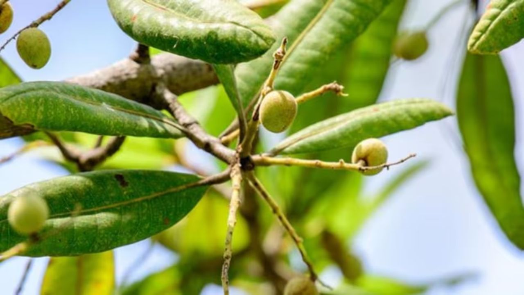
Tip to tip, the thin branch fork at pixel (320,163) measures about 0.073 metres.
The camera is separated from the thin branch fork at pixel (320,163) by 0.623 metres.
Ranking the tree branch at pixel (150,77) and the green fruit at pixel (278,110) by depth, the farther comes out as the tree branch.
